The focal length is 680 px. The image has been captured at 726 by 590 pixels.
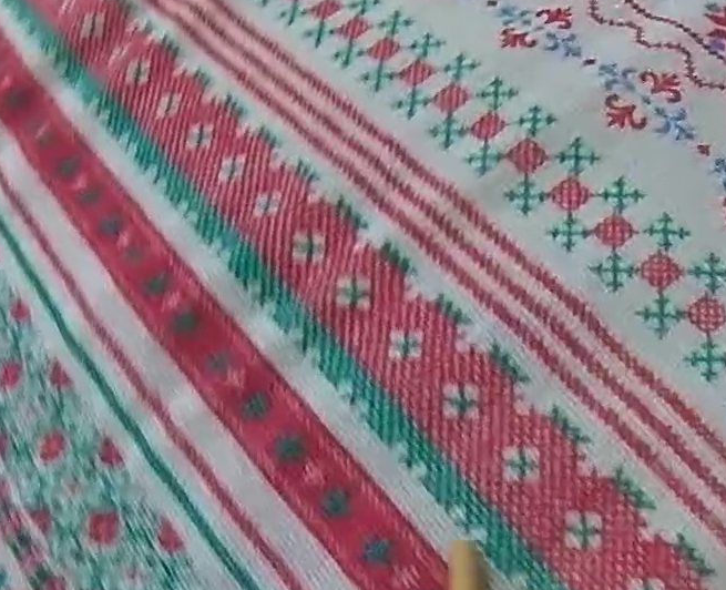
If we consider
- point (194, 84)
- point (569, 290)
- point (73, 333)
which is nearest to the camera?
point (569, 290)

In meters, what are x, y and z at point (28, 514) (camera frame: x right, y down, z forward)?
(-0.067, 0.039, 0.142)

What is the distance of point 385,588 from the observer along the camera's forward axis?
0.390ft

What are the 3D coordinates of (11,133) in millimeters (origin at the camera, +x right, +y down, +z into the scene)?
(-91, -46, 191)

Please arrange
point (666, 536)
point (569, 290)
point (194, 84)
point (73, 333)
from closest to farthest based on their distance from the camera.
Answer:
point (666, 536), point (569, 290), point (73, 333), point (194, 84)

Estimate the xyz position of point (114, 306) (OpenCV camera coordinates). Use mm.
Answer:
(-50, 1, 156)

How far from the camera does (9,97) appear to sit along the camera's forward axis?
19.8 centimetres

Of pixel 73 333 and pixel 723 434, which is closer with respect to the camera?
pixel 723 434

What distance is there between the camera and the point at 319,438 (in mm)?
133

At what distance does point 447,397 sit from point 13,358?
0.09 meters

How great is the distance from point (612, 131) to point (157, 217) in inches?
3.64

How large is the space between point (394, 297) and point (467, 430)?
0.094ft

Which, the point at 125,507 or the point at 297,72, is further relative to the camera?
the point at 297,72

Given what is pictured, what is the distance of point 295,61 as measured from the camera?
0.17 metres

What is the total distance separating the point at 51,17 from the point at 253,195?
11.1 centimetres

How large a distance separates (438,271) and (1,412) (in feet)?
0.31

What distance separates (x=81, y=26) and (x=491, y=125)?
0.12 metres

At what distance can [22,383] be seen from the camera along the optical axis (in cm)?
15.5

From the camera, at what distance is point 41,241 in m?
0.17

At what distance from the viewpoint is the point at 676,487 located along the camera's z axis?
0.373 ft

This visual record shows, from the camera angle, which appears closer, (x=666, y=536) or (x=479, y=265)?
(x=666, y=536)

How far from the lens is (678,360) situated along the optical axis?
123mm

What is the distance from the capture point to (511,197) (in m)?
0.14
